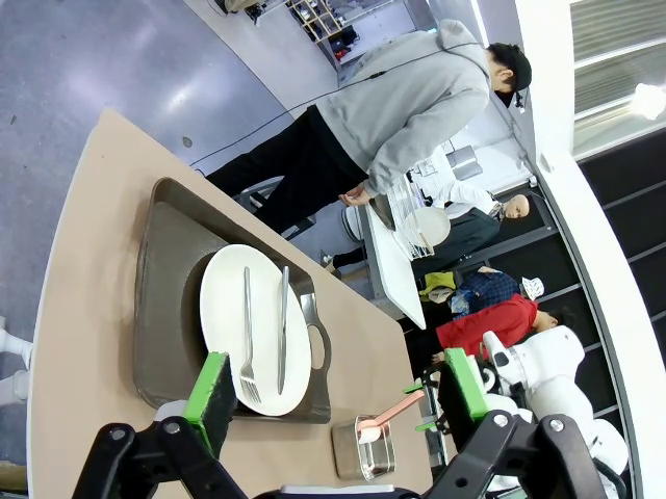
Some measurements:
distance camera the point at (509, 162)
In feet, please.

Looking through the camera, the point at (509, 162) is about 12.6 feet away.

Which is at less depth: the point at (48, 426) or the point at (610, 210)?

Comparing how far the point at (48, 426) and the point at (610, 210) are from the camera, the nearer is the point at (48, 426).

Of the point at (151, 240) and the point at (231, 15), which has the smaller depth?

Looking at the point at (151, 240) and the point at (231, 15), the camera sits closer to the point at (151, 240).

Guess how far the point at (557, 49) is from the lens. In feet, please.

In camera coordinates, the point at (557, 49) has a depth of 8.1 feet.

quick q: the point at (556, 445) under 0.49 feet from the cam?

yes

